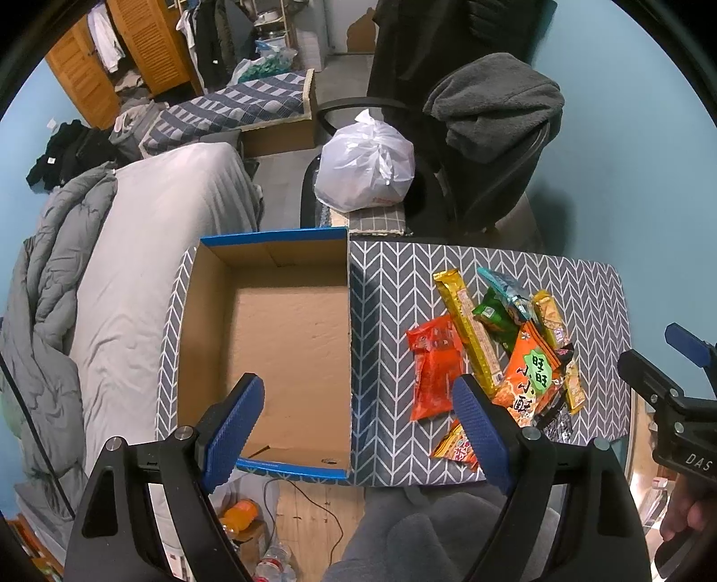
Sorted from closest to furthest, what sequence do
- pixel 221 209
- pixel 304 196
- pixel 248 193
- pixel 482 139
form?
pixel 482 139
pixel 304 196
pixel 221 209
pixel 248 193

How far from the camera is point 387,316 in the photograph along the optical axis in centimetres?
39.8

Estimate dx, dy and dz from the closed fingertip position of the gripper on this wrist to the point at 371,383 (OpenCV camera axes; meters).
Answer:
(0.020, 0.079, 0.239)

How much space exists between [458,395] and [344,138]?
644mm

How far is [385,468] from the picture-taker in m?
0.331

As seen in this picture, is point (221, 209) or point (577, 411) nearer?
point (577, 411)

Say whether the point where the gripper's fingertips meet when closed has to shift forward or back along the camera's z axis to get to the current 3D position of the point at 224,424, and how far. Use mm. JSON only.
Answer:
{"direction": "back", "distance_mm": 50}

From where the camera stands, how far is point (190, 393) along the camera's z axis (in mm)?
296

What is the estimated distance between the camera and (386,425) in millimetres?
351

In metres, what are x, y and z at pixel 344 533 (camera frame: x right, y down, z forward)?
(-0.049, 0.934, 0.811)

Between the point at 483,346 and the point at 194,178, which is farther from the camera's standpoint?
the point at 194,178

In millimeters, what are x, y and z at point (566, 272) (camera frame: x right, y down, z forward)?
(396, -55, 407)

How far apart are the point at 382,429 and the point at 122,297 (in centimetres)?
91.8

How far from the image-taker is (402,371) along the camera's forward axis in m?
0.374

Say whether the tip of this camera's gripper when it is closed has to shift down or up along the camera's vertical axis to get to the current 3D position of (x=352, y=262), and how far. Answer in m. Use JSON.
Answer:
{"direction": "up", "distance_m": 0.096}

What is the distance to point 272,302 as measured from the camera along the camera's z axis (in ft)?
1.338

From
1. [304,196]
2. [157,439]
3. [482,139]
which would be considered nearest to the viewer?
[157,439]

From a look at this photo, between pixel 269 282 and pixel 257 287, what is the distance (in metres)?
0.022

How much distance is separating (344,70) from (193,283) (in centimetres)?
234.4

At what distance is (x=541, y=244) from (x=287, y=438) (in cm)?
86.7

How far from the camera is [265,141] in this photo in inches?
49.82

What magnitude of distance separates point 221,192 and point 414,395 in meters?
0.969

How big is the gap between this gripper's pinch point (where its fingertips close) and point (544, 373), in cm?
25.3

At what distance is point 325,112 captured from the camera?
0.673m

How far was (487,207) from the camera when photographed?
449mm

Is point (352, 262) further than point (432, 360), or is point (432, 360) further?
point (352, 262)

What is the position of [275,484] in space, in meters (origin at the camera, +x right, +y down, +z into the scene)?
(-0.323, 0.727, 0.881)
